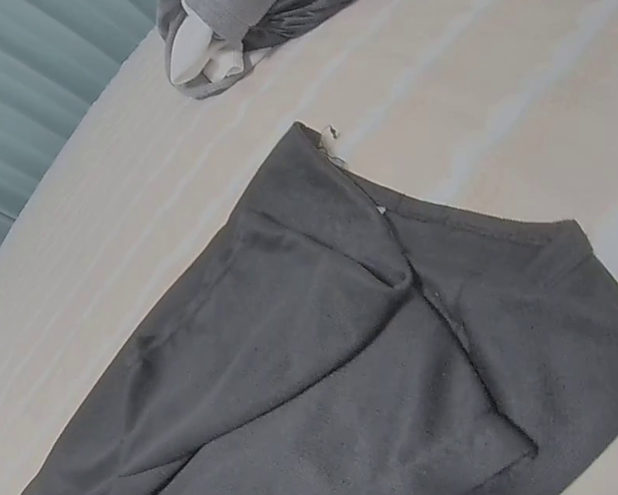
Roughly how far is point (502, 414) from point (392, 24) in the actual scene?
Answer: 10.9 inches
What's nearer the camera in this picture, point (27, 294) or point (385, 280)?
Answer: Point (385, 280)
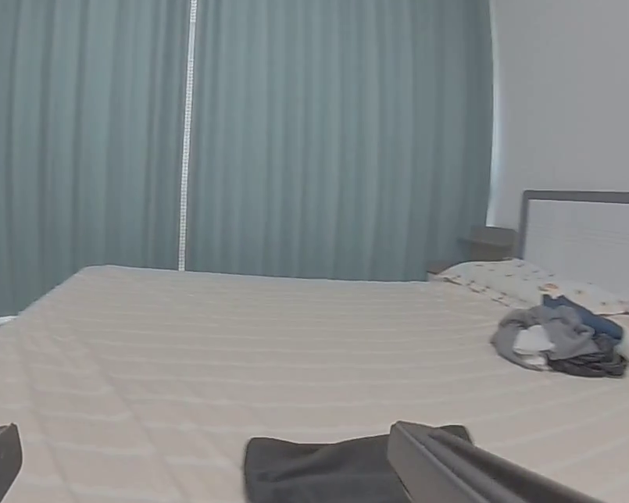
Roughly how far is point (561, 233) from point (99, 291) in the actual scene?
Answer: 74.4 inches
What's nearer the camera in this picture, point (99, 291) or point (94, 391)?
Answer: Point (94, 391)
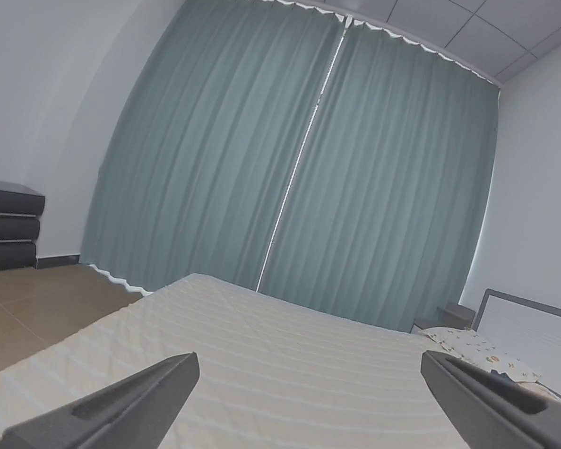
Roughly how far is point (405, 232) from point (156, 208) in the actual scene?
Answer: 78.5 inches
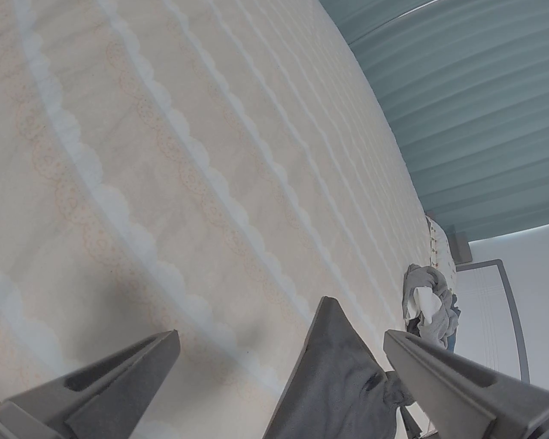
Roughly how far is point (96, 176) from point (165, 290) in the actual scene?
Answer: 3.1 inches
